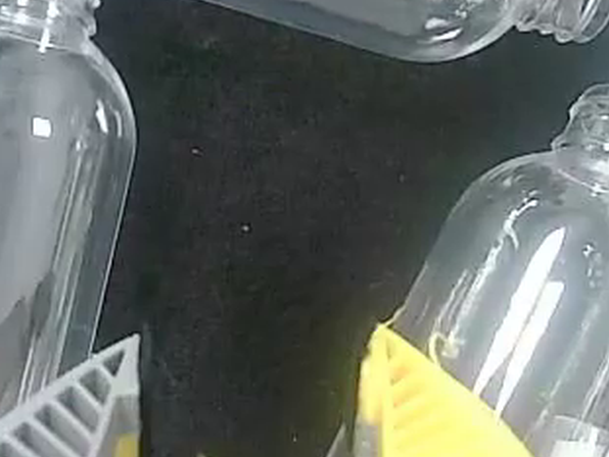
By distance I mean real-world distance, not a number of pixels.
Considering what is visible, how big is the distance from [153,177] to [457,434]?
0.084m

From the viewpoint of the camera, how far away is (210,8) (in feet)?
0.580

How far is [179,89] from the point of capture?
0.571 ft

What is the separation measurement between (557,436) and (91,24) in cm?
10.3

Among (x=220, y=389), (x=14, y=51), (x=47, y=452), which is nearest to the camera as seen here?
(x=47, y=452)

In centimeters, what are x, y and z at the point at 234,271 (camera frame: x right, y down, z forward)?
(-1.4, 0.8, 17.3)

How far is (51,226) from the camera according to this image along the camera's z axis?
0.136 meters

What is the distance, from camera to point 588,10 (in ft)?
0.521

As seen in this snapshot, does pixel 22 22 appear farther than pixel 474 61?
No

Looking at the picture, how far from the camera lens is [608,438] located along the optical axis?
0.159 m

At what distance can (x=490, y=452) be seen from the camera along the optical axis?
0.359 ft

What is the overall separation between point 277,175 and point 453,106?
3.9 cm

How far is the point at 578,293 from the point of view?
15.0 cm

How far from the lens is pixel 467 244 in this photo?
15.1 centimetres

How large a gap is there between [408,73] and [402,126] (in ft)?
0.036

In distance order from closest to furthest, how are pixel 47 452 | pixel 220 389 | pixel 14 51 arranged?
pixel 47 452
pixel 14 51
pixel 220 389

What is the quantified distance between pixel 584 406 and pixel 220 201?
2.97 inches

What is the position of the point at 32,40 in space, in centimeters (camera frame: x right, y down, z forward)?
(-4.2, -2.9, 13.5)

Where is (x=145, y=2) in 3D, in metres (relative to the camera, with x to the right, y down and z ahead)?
(-0.031, -0.044, 0.175)

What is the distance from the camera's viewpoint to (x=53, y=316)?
0.451 feet

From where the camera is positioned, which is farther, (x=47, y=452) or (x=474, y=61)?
(x=474, y=61)

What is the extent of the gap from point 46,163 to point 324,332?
0.067 meters

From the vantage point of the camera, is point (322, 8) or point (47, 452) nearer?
point (47, 452)
